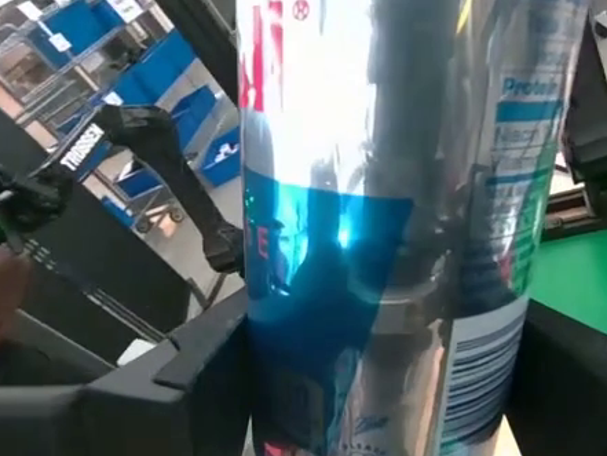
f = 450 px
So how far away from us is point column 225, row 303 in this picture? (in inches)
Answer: approximately 3.5 inches
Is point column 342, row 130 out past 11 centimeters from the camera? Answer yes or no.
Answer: no
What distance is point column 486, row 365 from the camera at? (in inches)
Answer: approximately 2.8 inches
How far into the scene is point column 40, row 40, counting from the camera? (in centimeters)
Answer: approximately 315.1 centimeters
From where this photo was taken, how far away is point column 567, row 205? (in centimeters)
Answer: approximately 61.0 centimeters
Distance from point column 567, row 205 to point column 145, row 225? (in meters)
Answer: approximately 3.506 meters
